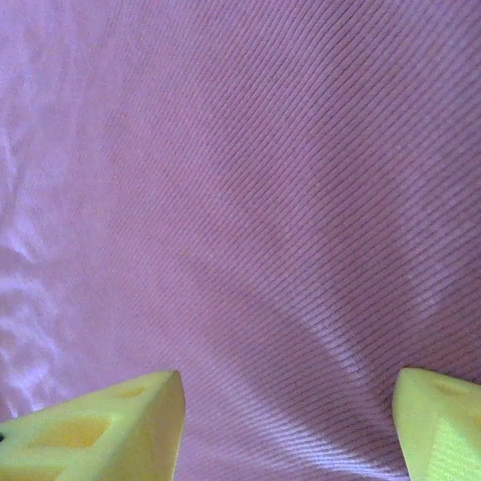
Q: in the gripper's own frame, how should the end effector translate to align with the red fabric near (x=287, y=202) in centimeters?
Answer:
left: 0.1 cm; up: 3.7 cm
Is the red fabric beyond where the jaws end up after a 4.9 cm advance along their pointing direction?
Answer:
no
